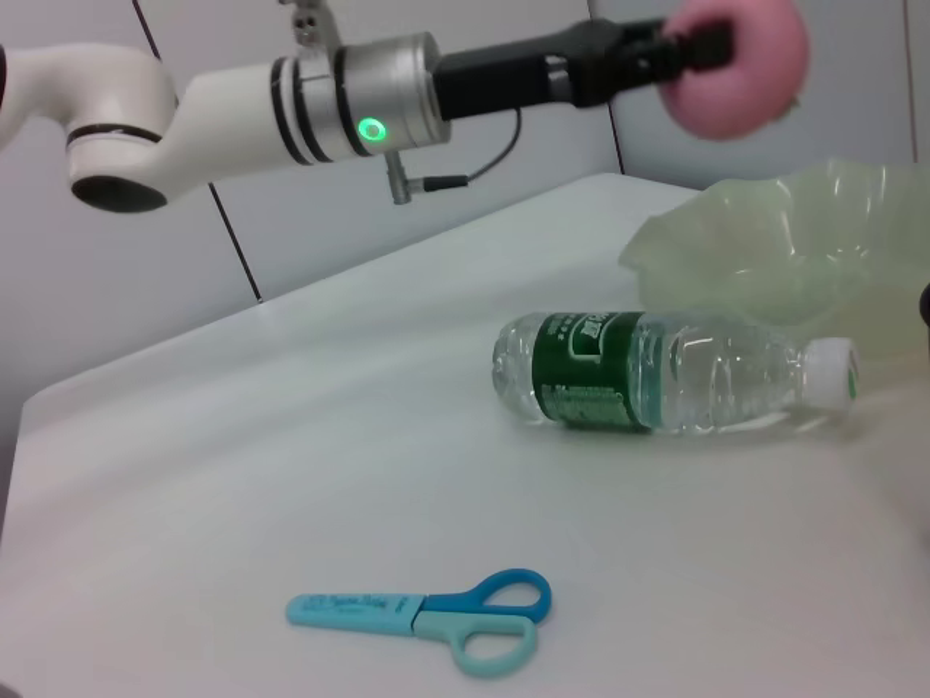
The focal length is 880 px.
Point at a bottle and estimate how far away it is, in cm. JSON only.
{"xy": [692, 371], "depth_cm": 41.7}
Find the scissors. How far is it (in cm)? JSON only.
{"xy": [451, 618], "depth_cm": 35.8}
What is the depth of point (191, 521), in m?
0.501
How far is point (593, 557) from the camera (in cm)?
38.1
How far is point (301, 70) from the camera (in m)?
0.459
